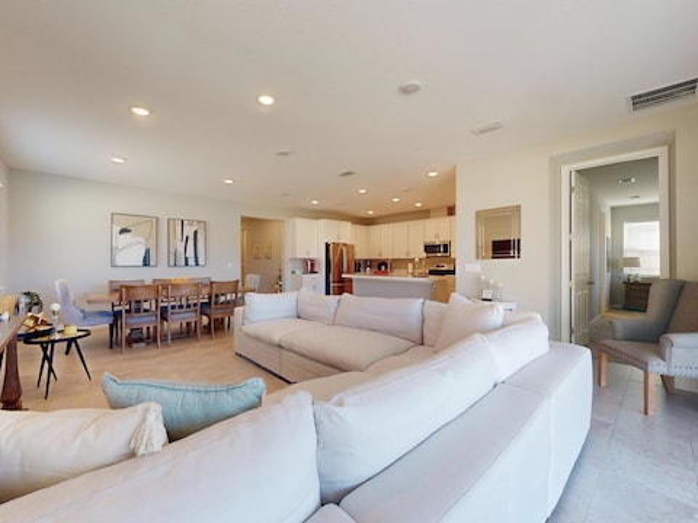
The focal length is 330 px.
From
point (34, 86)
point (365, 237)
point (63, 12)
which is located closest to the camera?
point (63, 12)

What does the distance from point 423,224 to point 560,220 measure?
4.25 metres

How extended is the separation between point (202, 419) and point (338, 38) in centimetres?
217

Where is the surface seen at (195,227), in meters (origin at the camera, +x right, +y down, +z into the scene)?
(-3.10, -0.68, 6.45)

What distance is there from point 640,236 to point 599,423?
301 inches

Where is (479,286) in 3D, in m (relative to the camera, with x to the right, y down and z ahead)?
(1.69, 0.34, 4.54)

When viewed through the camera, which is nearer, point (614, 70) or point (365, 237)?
point (614, 70)

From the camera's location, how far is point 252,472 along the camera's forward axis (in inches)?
25.8

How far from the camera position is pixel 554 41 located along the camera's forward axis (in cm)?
217

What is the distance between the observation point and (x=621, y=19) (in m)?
2.03

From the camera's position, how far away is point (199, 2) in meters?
1.71

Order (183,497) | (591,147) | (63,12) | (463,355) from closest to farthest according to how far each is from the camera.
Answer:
1. (183,497)
2. (463,355)
3. (63,12)
4. (591,147)

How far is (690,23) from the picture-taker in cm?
211

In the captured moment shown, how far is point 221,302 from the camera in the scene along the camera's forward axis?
199 inches

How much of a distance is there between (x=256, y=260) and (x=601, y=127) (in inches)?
301

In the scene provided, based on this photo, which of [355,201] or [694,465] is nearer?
[694,465]

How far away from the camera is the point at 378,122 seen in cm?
330

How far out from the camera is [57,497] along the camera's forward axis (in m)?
0.51

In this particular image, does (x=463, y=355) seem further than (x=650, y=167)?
No

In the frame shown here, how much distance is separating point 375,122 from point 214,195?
4.37 meters

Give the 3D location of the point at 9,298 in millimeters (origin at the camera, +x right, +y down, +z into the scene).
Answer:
(-3660, 398, 3308)

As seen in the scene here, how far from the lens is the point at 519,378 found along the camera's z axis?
162 cm

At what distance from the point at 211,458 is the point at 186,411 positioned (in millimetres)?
274
